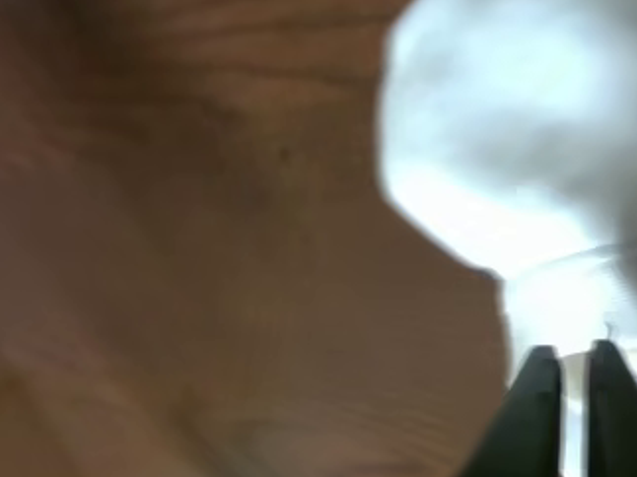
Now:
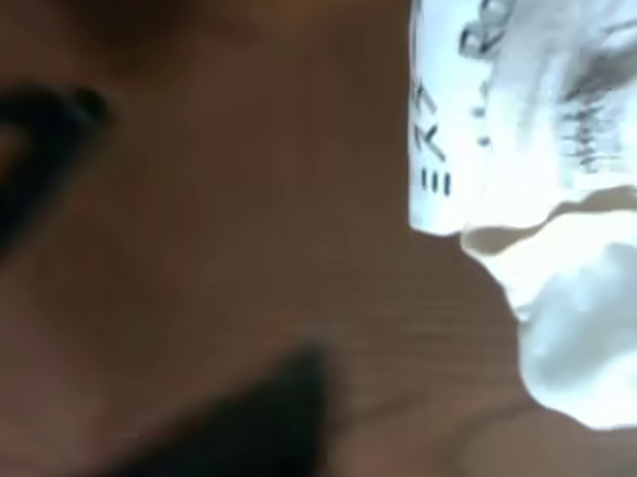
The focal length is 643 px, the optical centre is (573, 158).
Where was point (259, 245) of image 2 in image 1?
[270, 304]
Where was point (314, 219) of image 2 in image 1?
[313, 295]
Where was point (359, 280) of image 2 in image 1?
[359, 357]
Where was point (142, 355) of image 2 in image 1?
[197, 365]
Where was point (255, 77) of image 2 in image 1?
[242, 156]
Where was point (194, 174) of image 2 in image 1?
[208, 230]
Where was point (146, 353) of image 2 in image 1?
[200, 364]
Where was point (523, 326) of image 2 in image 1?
out of view
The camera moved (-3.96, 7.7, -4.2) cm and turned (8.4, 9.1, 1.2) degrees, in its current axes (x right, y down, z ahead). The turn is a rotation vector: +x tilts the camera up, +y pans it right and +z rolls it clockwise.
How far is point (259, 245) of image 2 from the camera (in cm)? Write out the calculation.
Match in image 1: (270, 304)
Lens distortion: small
Without the rotation = (270, 304) rotated by (-8.4, -9.1, -1.2) degrees = (119, 436)
Disparity in y = 436 - 245 = 191 px
Pixels from centre = 436 - 158 = 278 px
Depth = (focal length * move down - pixels from centre * move ahead) / disparity = (643 * 7.7 - 278 * (-4.2)) / 191 = (4951.1 - (-1167.6)) / 191 = 6118.7 / 191 = 32.0 cm
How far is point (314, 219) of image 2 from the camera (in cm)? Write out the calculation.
Match in image 1: (313, 295)
Lens distortion: small
Without the rotation = (313, 295) rotated by (-8.4, -9.1, -1.2) degrees = (173, 422)
Disparity in y = 422 - 219 = 203 px
Pixels from centre = 422 - 158 = 264 px
Depth = (focal length * move down - pixels from centre * move ahead) / disparity = (643 * 7.7 - 264 * (-4.2)) / 203 = (4951.1 - (-1108.8)) / 203 = 6059.9 / 203 = 29.9 cm
